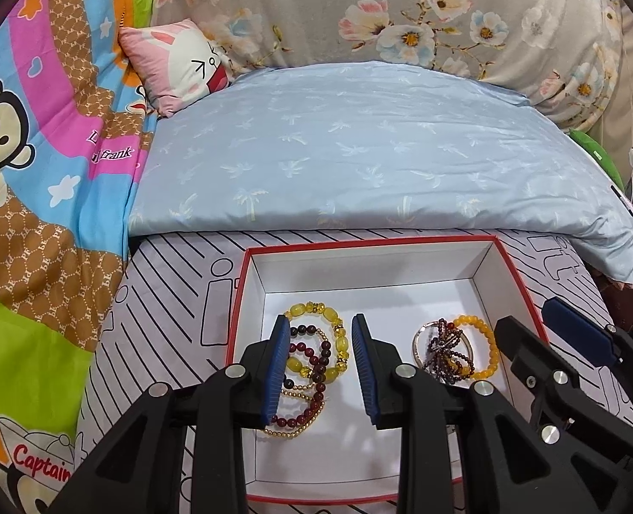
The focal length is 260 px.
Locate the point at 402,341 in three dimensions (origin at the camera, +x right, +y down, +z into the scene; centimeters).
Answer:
(7.5, 7.5, 21.6)

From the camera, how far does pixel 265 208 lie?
28.9 cm

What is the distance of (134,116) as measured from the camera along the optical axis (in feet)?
1.391

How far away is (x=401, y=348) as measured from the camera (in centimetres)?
21.0

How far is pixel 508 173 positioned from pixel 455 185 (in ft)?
0.483

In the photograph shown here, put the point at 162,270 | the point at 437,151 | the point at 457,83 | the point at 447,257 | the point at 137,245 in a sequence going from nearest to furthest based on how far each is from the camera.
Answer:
1. the point at 447,257
2. the point at 162,270
3. the point at 137,245
4. the point at 437,151
5. the point at 457,83

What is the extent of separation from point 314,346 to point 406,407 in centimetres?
15.8

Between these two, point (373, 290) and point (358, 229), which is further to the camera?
point (358, 229)

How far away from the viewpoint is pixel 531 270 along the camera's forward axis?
0.246 meters

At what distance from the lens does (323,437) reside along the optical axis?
16.6 centimetres

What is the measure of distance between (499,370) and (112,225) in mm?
486

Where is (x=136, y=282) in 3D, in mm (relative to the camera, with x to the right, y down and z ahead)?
(-224, 32, 270)

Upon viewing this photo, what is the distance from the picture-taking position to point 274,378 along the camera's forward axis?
0.084m

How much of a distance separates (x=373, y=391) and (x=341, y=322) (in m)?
0.152

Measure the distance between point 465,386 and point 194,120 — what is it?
27.29 inches

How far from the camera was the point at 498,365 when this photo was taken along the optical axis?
0.185 metres

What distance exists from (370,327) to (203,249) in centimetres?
21.1

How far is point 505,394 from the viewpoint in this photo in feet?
0.545

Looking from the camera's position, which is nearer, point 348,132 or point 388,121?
point 348,132

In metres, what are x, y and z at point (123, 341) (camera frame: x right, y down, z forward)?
(-0.209, 0.092, 0.218)

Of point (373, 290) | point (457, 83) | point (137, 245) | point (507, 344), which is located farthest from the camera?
point (457, 83)

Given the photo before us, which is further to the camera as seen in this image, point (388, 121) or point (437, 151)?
point (388, 121)

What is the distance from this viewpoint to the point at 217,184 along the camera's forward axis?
12.77 inches
